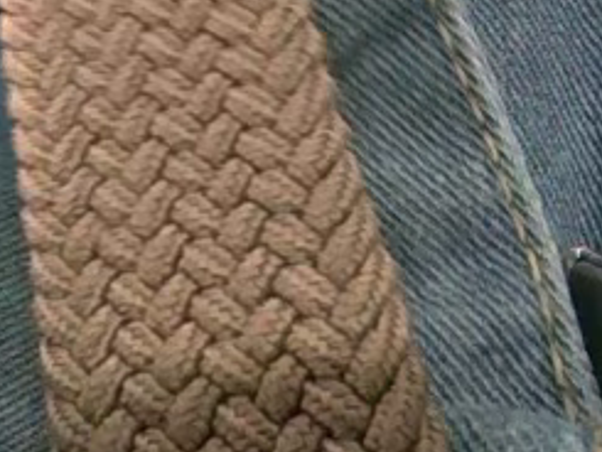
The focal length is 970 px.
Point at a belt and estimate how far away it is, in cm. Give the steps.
Position in the image: (219, 379)
Opposite edges: (43, 362), (388, 255)
Apparent span = sqrt((388 - 43)^2 + (362 - 255)^2) = 361 px
Actual span ≈ 3.2 cm
Depth = focal length * actual span / apparent span = 970 * 3.2 / 361 = 8.6 cm
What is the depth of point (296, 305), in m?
0.082
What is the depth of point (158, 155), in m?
0.093
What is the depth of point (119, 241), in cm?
9.0
